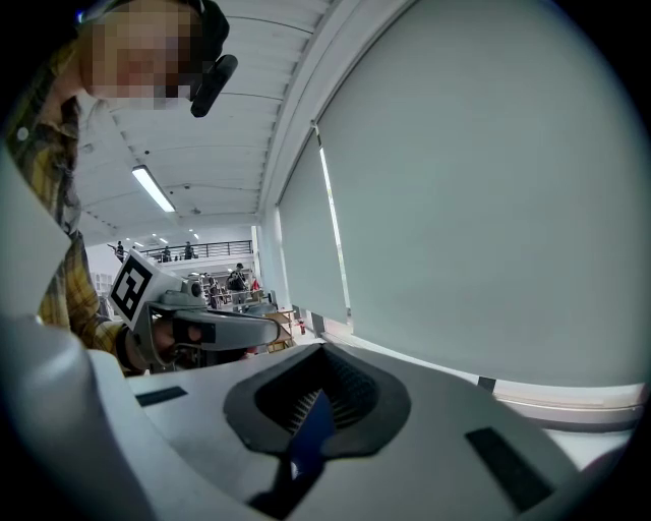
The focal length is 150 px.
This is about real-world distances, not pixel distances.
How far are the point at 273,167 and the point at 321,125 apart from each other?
1.003 meters

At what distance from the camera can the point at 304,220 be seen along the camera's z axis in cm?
160.4

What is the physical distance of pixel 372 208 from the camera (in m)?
0.764

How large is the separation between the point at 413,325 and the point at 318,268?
946 mm

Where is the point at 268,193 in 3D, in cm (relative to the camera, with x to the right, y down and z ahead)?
(-97.3, -118.5, 240.4)

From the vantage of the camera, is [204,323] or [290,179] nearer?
[204,323]

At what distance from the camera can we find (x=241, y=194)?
2.563 m

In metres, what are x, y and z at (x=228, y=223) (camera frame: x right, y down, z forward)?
(-2.155, -0.889, 3.043)

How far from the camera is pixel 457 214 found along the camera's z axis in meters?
0.414

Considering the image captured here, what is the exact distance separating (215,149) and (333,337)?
2686 mm

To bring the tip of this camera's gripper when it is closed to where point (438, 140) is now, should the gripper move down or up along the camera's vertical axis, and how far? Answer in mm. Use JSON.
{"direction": "up", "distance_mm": 511}

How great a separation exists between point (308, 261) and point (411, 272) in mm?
1135

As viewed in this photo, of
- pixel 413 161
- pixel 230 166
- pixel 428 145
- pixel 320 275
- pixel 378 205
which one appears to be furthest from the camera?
pixel 230 166

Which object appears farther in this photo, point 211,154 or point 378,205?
point 211,154

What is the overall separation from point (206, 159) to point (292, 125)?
1.295 m

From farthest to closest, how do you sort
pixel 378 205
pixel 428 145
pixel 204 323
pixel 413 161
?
pixel 378 205 > pixel 413 161 > pixel 428 145 > pixel 204 323

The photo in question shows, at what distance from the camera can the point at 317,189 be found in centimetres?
127.6

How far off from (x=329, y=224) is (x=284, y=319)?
1230 millimetres

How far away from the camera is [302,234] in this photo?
167.6 cm

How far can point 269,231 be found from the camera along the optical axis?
101.08 inches

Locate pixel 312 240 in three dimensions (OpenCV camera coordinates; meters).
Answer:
(-0.119, -0.218, 1.470)

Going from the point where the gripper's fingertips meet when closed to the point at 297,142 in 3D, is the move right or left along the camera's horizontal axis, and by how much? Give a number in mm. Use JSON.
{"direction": "left", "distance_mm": 288}

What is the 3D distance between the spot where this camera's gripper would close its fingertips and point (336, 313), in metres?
1.157

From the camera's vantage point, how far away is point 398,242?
0.654 metres

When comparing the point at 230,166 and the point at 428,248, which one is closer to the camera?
the point at 428,248

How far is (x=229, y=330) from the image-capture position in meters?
0.121

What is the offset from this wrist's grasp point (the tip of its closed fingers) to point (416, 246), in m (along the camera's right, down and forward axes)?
(0.381, -0.120, 0.467)
